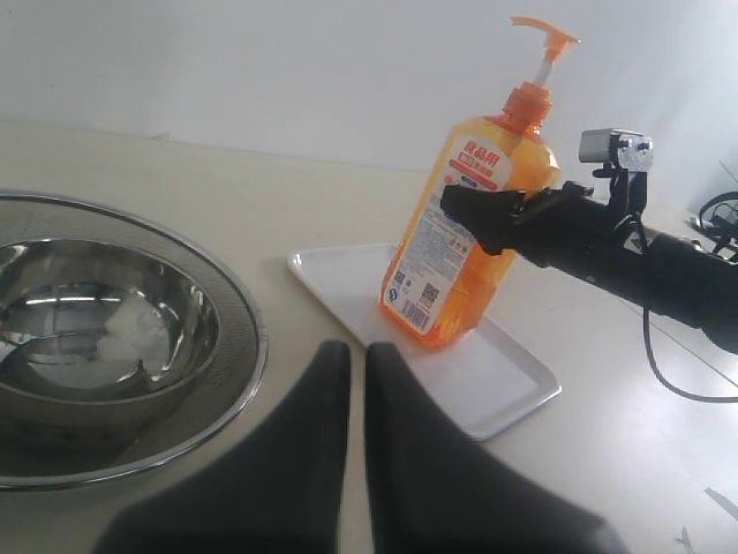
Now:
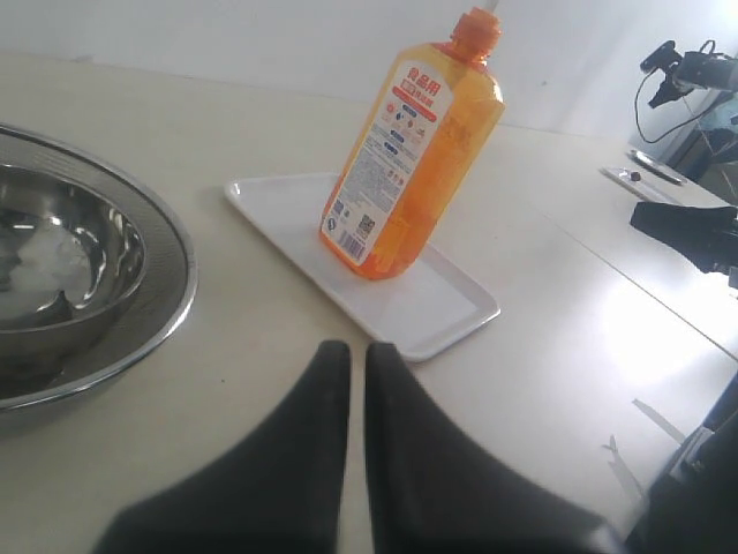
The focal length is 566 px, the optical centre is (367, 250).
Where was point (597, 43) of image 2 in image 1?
[652, 114]
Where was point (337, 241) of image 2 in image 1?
[399, 311]
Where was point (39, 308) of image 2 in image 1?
[121, 378]
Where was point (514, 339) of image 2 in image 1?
[577, 419]
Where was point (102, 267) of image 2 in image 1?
[179, 340]
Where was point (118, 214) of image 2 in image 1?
[198, 290]
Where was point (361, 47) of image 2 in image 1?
[417, 122]
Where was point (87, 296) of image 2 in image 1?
[164, 367]
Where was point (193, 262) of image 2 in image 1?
[263, 336]
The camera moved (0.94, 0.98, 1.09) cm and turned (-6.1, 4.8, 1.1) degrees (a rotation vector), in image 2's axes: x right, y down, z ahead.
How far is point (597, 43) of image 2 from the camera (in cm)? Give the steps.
Match in image 1: (652, 114)
Lens distortion: small
Corrected for the turn = (652, 114) rotated by (6.1, -4.8, -1.1) degrees = (600, 50)
Shift in y = 50 − 43 = 7 px, too small to triangulate
Estimated depth ≈ 123.8 cm
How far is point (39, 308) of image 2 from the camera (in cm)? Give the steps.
Match in image 1: (121, 378)
Lens distortion: small
Corrected for the turn = (121, 378) rotated by (6.1, -4.8, -1.1) degrees = (70, 325)
Shift in x = 70 − 39 = 31 px
Pixels from centre = 70 − 367 = -297 px
Depth = (focal length × move right − pixels from centre × move ahead) ÷ shift = (566 × 0.94 − (-297) × 1.09) ÷ 31 = (532.04 − (-323.73)) ÷ 31 = 855.77 ÷ 31 = 27.6 cm
